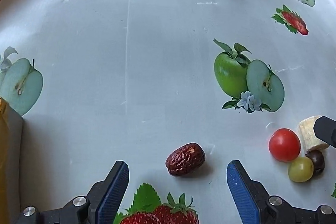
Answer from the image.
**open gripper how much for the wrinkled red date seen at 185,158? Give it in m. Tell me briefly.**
The wrinkled red date seen at 185,158 measures 0.020 meters across.

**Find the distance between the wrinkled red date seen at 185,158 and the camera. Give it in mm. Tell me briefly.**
The wrinkled red date seen at 185,158 is at a depth of 128 millimeters.

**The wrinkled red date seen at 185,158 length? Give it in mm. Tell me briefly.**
The estimated length of the wrinkled red date seen at 185,158 is 29 millimeters.

